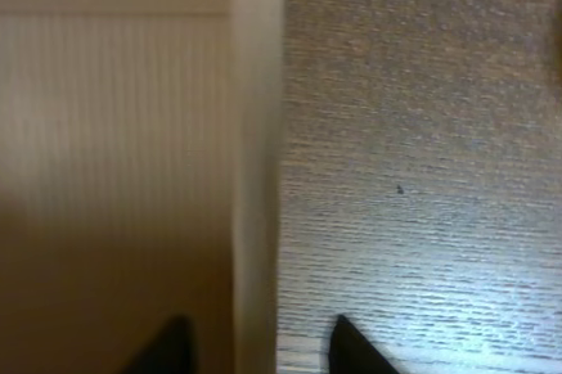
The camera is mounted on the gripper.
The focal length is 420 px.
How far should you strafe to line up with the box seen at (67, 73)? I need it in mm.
Left: 64 millimetres.
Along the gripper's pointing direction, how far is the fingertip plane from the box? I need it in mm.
Approximately 66 millimetres.
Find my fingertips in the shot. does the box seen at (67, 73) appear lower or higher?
Higher.
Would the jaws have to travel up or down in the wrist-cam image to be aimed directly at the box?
Up.
